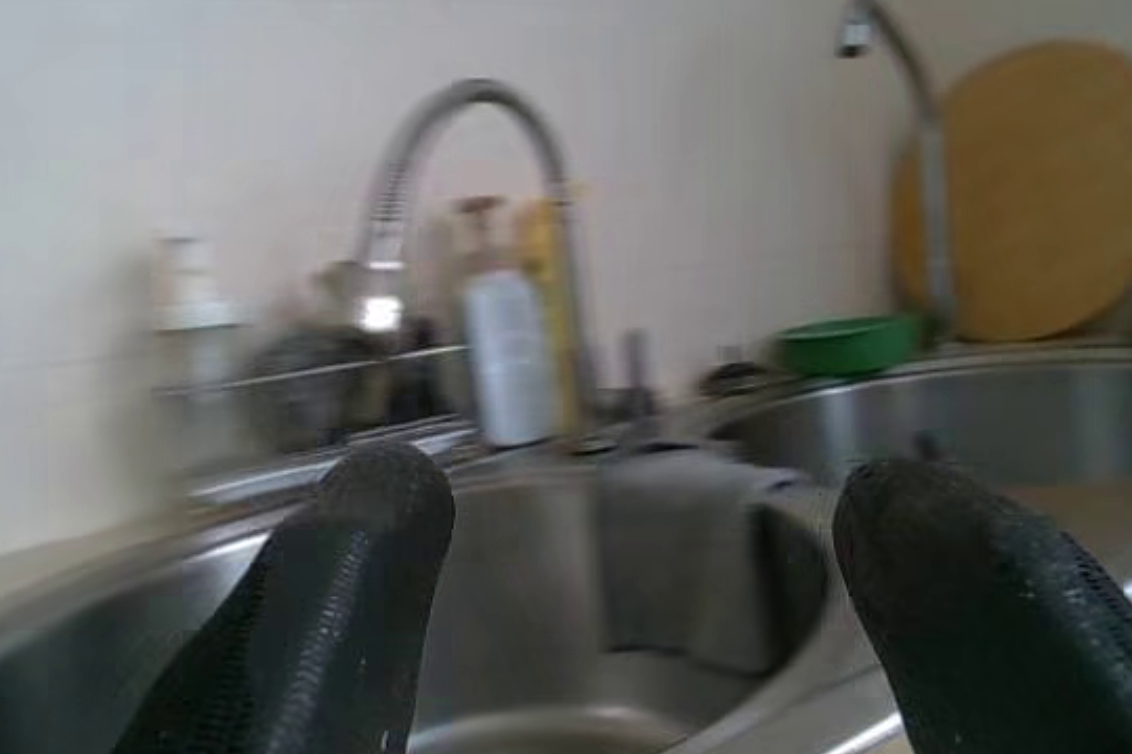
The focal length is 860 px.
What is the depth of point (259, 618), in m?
0.06
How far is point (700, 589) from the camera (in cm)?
49.4
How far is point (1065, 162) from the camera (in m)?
0.83
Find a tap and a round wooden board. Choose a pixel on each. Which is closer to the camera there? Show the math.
Tap: at (481, 93), depth ≈ 51.0 cm
Round wooden board: at (1049, 185), depth ≈ 83.7 cm
Compare the depths: 51.0 < 83.7
Answer: tap
